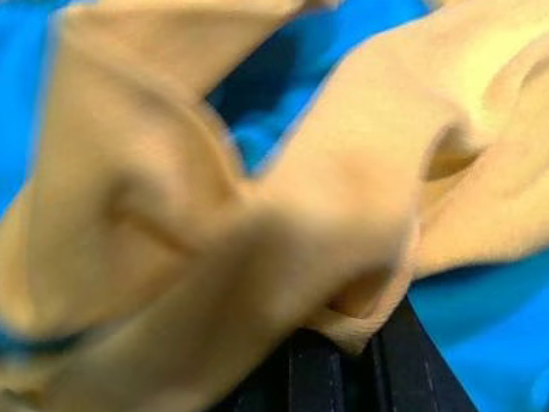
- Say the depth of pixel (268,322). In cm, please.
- around 7.3 centimetres
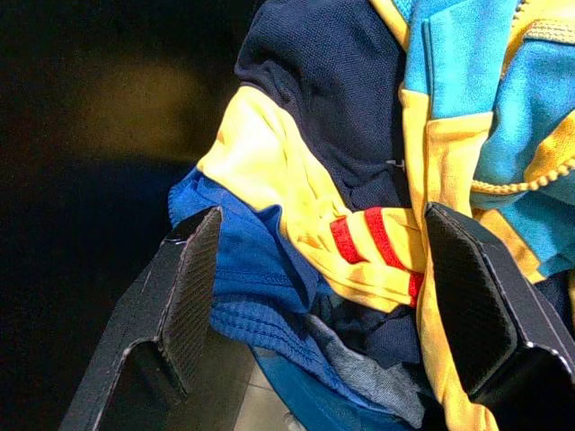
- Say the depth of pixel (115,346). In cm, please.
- around 6.7 centimetres
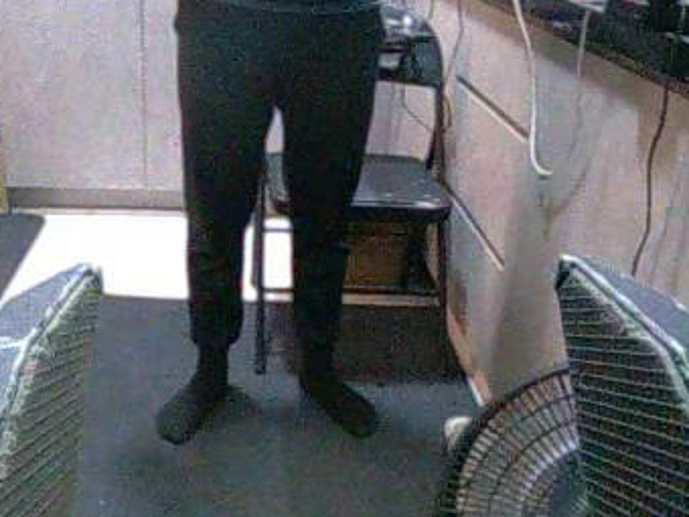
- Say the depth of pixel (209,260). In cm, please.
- around 134.5 centimetres
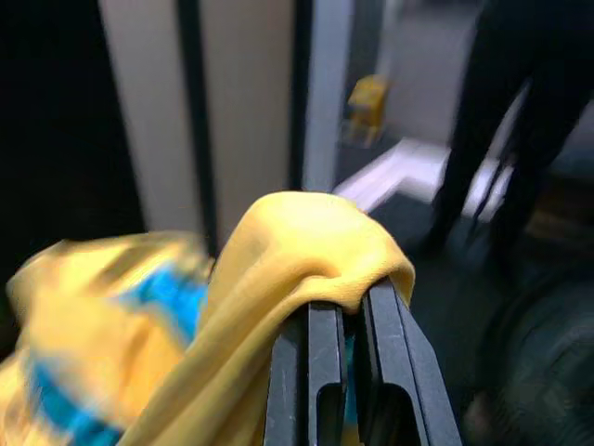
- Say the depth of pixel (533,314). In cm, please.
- around 48.3 centimetres
